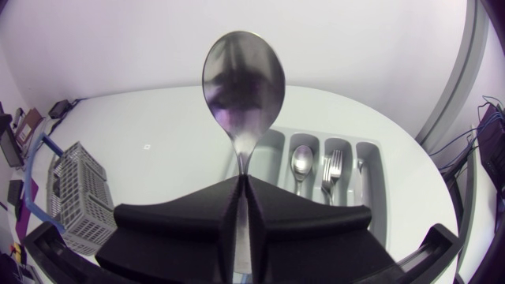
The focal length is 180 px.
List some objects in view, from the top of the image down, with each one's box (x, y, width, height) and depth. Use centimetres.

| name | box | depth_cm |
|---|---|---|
| gray cutlery tray | [224, 127, 163, 120] | 35.8 |
| metal fork | [321, 158, 12, 48] | 29.5 |

